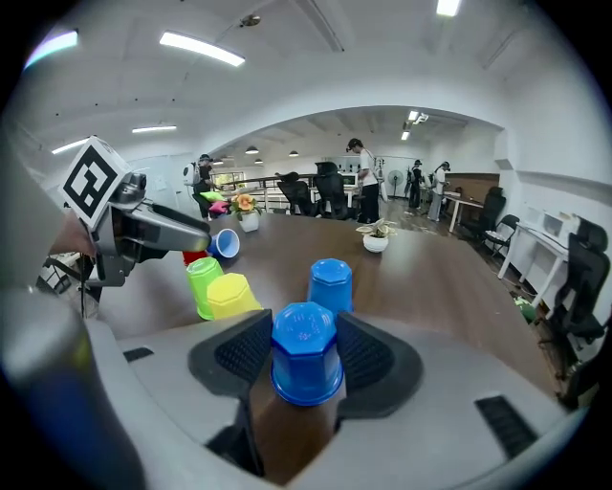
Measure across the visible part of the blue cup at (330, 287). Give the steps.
True size ≈ 4.9 cm
Edge pixels: (309, 289), (351, 287)
Apparent size = sqrt((351 - 309)^2 + (289 - 287)^2) = 42 px
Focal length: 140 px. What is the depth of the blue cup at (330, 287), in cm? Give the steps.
Distance from the camera = focal length * true size / apparent size = 140 * 4.9 / 42 = 16.3 cm
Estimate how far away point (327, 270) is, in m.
0.17
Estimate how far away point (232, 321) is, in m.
0.08
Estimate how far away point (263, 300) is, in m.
0.22
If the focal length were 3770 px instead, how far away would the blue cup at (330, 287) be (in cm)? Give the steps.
Distance from the camera = focal length * true size / apparent size = 3770 * 4.9 / 42 = 439.8 cm
